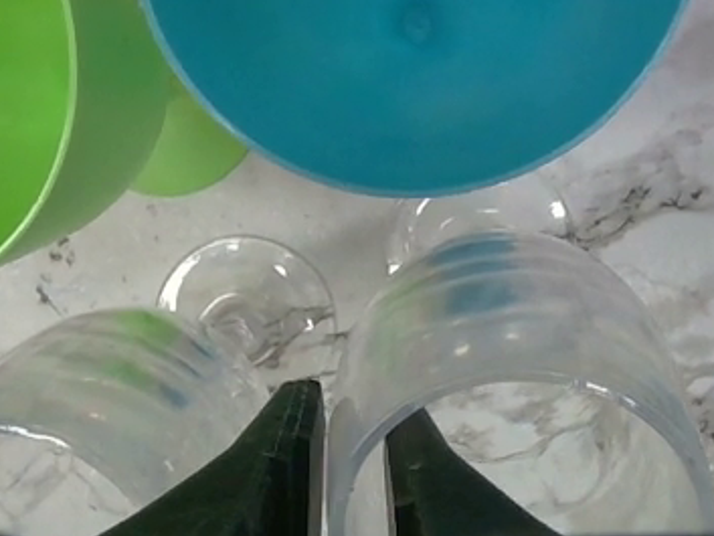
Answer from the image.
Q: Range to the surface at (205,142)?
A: Around 28.9 centimeters.
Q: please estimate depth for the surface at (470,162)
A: Around 13.1 centimeters.
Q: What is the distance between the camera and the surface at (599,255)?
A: Around 28.7 centimeters.
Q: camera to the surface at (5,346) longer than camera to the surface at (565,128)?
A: Yes.
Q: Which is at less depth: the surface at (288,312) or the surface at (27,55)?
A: The surface at (27,55).
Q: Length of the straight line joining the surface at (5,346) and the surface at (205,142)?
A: Around 11.5 centimeters.
